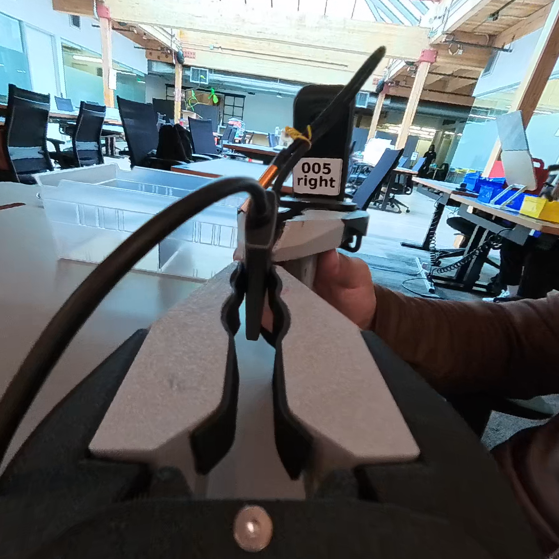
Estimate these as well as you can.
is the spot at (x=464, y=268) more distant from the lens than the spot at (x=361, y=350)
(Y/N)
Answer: Y.
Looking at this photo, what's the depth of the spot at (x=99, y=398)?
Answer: I'd estimate 7.0 cm.
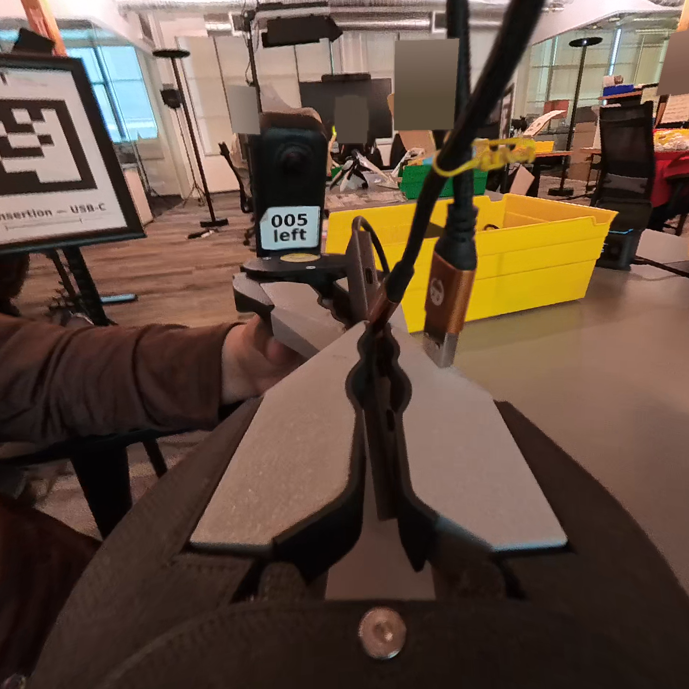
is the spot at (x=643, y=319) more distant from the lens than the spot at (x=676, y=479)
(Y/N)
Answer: Y.
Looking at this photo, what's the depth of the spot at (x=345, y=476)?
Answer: I'd estimate 7.5 cm.
